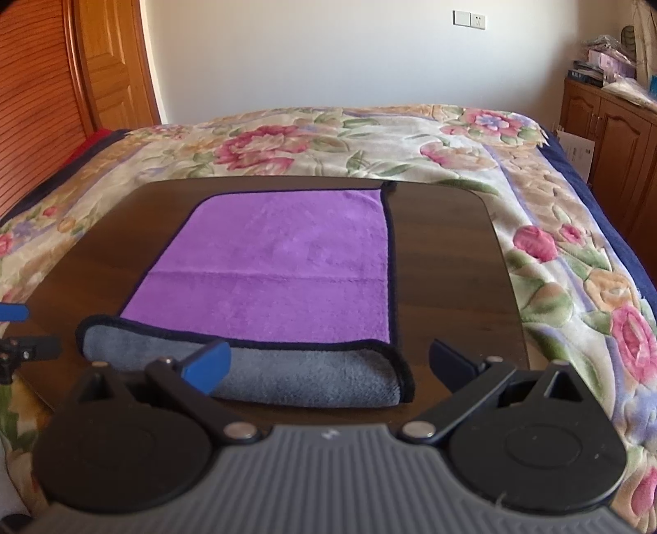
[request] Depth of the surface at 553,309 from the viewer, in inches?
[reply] 9.7
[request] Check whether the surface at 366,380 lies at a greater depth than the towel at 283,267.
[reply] No
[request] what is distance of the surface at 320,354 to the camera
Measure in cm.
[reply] 22.4
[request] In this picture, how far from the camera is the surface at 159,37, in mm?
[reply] 1256
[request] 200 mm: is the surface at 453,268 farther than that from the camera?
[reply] Yes
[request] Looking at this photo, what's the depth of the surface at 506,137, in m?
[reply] 0.638
